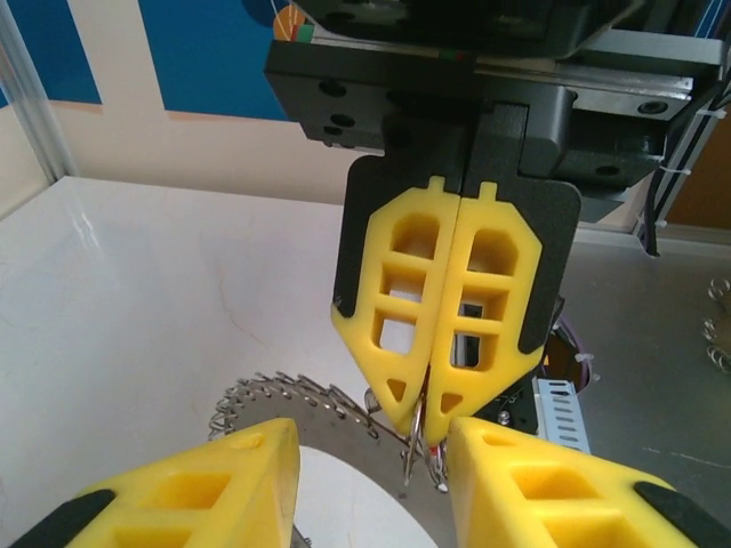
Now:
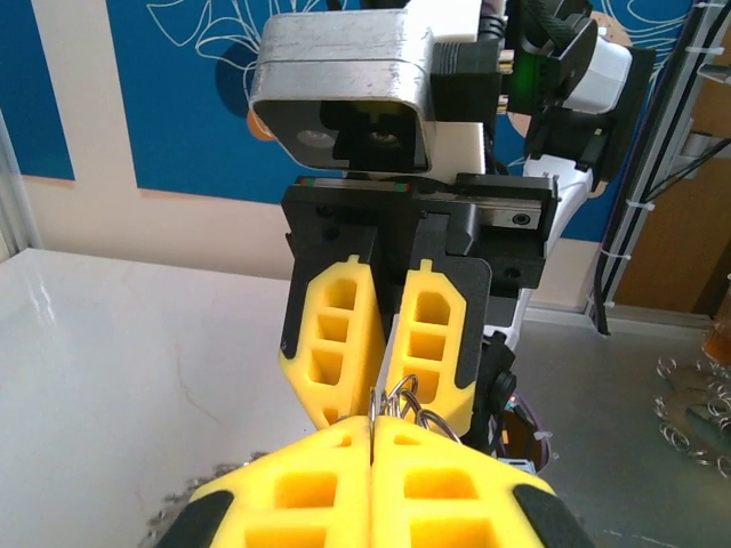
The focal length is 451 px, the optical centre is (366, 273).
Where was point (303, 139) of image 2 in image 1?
moved
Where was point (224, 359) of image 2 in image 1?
[264, 282]
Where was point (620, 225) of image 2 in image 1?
[683, 136]
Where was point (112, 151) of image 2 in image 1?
[136, 70]
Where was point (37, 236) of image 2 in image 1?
[72, 164]
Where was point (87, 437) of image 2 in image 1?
[142, 357]
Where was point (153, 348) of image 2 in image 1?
[195, 273]
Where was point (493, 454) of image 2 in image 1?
[533, 375]
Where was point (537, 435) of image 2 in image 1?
[578, 357]
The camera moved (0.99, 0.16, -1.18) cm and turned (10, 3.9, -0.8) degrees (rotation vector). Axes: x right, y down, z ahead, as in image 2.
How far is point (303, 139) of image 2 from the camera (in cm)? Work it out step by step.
Same point in image 1: it moved, so can't triangulate
Depth ≈ 12.5 cm
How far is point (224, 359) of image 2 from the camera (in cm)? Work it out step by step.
Same point in image 1: (264, 282)
Lens distortion: small
Corrected for the turn = (264, 282) rotated by (-10, -3.9, 0.8) degrees = (228, 361)
Shift in x = 228 − 224 = 4 px, too small to triangulate
Depth ≈ 59.1 cm
